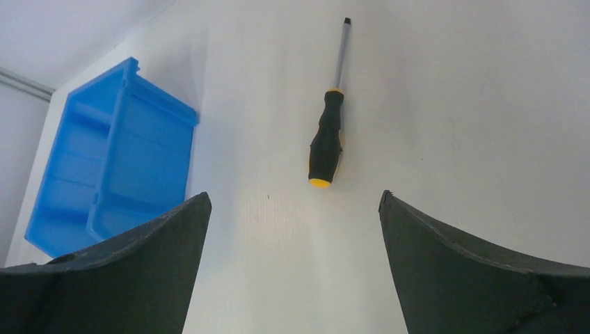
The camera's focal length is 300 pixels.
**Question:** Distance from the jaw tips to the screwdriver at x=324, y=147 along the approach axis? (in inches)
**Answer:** 3.9in

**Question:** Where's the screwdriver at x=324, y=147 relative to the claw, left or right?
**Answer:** right

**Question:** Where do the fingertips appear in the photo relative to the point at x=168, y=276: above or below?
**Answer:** above

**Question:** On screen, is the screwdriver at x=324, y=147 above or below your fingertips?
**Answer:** above

